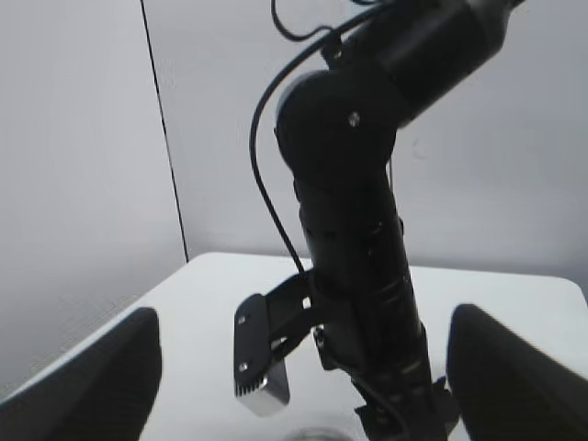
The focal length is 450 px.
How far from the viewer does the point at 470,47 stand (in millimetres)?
201

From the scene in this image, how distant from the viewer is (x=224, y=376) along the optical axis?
44.0cm

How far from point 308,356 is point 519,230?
11.89 inches

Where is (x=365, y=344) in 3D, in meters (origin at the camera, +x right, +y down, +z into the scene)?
(0.039, 0.076, 0.250)

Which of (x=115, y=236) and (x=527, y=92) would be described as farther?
(x=115, y=236)

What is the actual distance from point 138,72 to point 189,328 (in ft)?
1.209

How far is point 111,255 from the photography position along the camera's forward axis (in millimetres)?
634

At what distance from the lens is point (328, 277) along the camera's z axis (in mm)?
249

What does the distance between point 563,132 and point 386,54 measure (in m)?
0.393

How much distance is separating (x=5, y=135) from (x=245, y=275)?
0.334 metres

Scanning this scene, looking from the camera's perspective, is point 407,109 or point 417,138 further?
point 417,138

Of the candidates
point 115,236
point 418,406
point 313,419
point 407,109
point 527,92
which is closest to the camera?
point 407,109

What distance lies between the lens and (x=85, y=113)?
1.913ft

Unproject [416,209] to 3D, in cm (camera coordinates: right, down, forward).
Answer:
(16.0, 0.6, 59.1)

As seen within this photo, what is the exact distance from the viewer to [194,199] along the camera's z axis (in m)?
0.718

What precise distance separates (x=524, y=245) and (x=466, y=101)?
0.191 meters

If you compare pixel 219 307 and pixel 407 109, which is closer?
pixel 407 109

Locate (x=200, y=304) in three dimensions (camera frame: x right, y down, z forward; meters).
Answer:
(-0.118, 0.126, 0.574)

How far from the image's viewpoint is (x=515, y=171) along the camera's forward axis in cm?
53.1

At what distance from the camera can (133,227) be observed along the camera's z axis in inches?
26.10

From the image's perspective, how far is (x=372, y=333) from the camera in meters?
0.247

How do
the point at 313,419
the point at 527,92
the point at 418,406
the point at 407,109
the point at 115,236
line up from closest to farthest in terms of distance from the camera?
1. the point at 407,109
2. the point at 418,406
3. the point at 313,419
4. the point at 527,92
5. the point at 115,236

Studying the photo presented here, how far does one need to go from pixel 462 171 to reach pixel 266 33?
0.300 meters
